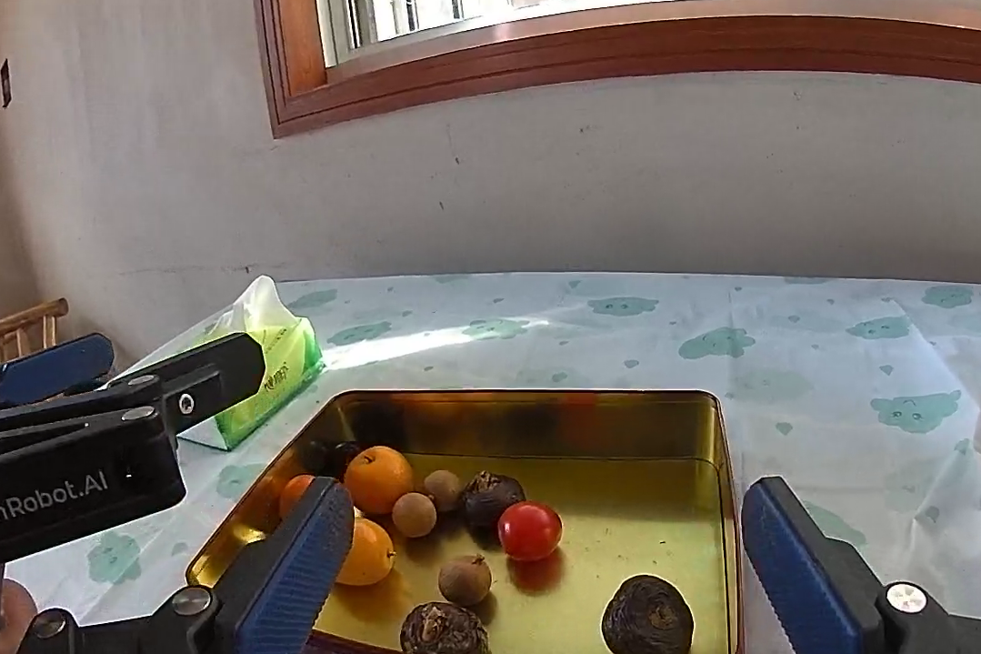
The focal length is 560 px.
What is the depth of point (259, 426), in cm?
40.6
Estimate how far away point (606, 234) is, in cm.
72.8
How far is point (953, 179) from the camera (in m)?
0.520
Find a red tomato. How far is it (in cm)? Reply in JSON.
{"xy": [527, 528], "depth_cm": 25.4}
